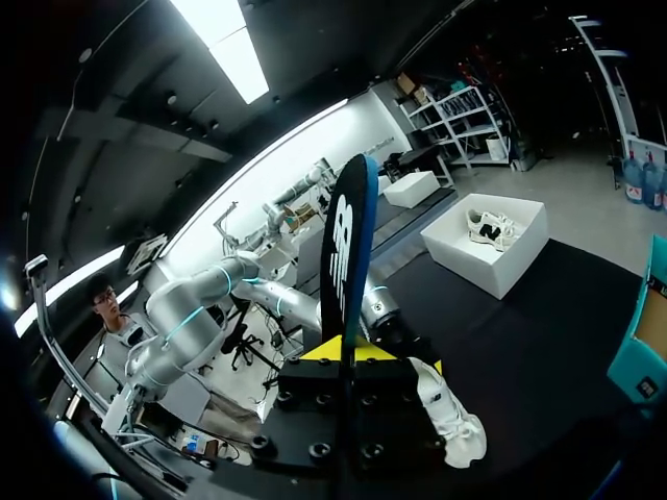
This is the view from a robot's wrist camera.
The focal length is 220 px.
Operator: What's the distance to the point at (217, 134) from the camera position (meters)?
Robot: It's about 3.184 meters away.
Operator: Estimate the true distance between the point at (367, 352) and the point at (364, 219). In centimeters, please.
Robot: 6.0 centimeters or so.
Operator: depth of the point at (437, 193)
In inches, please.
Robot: Looks like 55.7 inches.
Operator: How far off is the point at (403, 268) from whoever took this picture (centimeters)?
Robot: Somewhere near 94.6 centimeters.
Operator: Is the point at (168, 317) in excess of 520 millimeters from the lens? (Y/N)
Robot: N
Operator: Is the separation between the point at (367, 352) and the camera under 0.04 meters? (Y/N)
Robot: N
